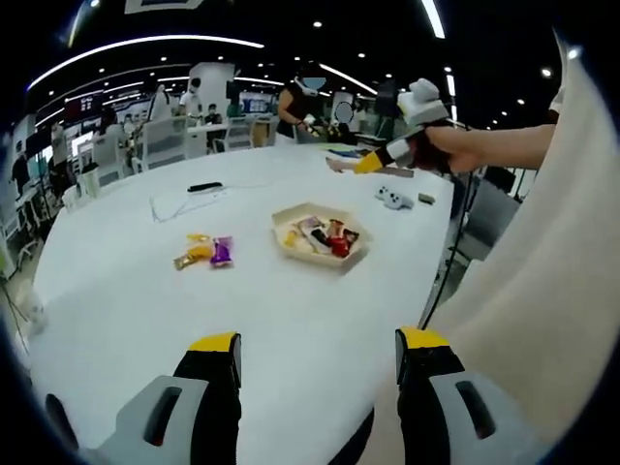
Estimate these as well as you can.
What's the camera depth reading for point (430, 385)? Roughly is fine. Approximately 52 mm.
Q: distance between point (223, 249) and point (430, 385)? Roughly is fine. Close to 369 mm.
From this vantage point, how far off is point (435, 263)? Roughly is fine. I'd estimate 437 mm.
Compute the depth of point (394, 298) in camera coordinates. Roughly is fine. I'd say 333 mm.
